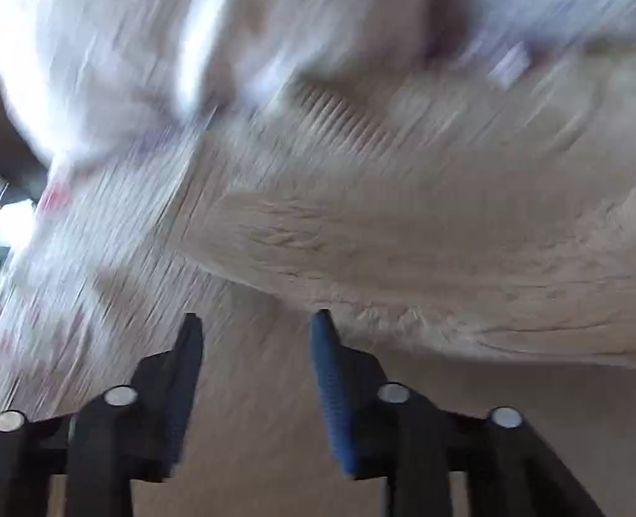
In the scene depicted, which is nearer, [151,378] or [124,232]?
[151,378]

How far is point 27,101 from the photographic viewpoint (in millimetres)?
364

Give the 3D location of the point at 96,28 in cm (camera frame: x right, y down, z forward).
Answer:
(-18.5, -19.8, 24.5)

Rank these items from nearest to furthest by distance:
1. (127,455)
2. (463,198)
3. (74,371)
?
(127,455)
(463,198)
(74,371)

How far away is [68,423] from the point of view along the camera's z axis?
0.065m

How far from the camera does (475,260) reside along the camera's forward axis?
0.196m

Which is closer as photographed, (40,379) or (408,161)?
(408,161)

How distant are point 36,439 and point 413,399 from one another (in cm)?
8.2

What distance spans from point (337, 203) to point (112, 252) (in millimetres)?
247

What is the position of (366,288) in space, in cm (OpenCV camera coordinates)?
(2.8, 1.7, 21.9)

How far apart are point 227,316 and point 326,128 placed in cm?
15.2

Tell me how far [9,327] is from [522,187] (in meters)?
0.602

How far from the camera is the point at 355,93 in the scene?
253 mm

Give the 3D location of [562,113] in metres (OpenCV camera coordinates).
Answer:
(0.160, -0.086, 0.196)

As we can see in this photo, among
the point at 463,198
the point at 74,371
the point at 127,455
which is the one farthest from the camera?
the point at 74,371

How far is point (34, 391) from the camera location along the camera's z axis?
1.057 feet

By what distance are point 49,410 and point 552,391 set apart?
1.383 ft

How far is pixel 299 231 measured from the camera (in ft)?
0.838

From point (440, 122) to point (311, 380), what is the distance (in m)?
0.182

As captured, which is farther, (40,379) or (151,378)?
(40,379)

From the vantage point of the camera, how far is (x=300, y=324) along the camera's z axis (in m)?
0.228

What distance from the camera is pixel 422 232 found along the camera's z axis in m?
0.216

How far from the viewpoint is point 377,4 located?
0.204 m
